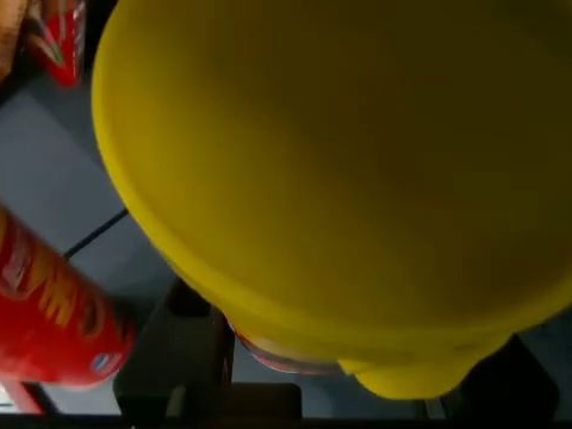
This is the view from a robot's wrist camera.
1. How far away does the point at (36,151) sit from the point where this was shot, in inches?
Roughly 14.4in from the viewpoint.
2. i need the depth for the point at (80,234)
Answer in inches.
Roughly 13.0in.
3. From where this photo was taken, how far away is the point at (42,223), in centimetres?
33.2cm from the camera.
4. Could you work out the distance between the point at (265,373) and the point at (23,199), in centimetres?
~26.0cm
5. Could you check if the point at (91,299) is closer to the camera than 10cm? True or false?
False.
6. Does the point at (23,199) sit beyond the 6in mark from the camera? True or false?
True.
